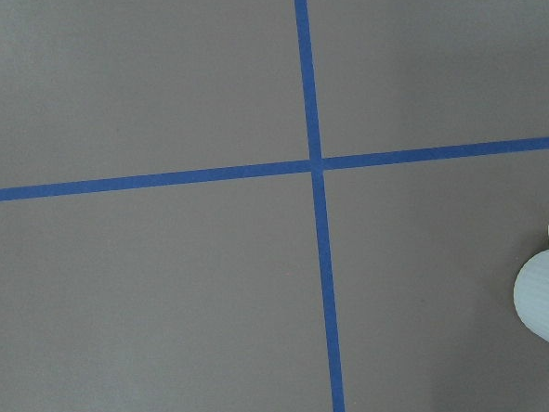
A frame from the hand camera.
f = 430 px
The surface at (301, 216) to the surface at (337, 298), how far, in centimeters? 7.4 centimeters
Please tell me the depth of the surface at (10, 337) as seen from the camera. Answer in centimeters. 35.8 centimeters
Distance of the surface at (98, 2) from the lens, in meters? 0.347 meters
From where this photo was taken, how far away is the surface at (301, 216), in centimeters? 35.4 centimeters
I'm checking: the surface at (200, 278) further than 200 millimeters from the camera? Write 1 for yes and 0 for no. 1
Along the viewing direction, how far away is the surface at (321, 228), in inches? 13.9 inches
